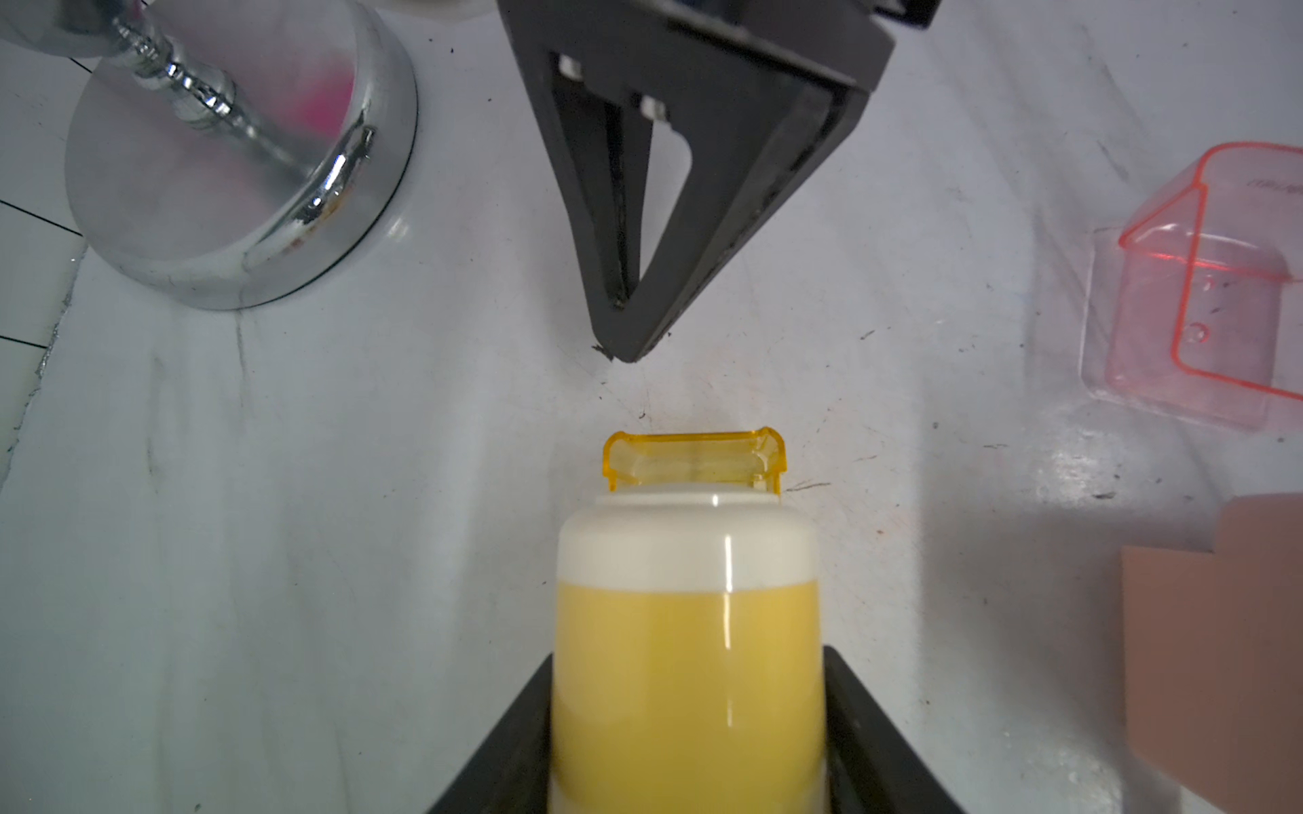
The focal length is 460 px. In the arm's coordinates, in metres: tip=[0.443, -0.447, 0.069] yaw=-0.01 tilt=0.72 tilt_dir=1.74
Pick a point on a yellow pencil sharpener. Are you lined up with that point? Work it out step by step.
Yellow pencil sharpener: pixel (686, 578)
Where the gripper would land, going straight down: (665, 665)
Offset right in the image ≈ 0.008 m
Offset up in the image ≈ 0.019 m
Image right, in the arm's axes = (cos(yaw), sin(yaw)) = (cos(-0.01), sin(-0.01)) = (1.000, -0.010)
Image up, in the arm's axes = (-sin(yaw), cos(yaw)) = (0.010, 1.000)
Move = offset right * image right + offset up * image up = 0.008 * (1.000, -0.010) + 0.019 * (0.010, 1.000) = (0.008, 0.019) m
Goal = tip + move = (0.443, -0.447) + (0.008, 0.019) = (0.451, -0.428) m
Distance to move = sqrt(0.008^2 + 0.019^2) = 0.021 m
Lined up (within 0.02 m)? 0.021 >= 0.02, so no
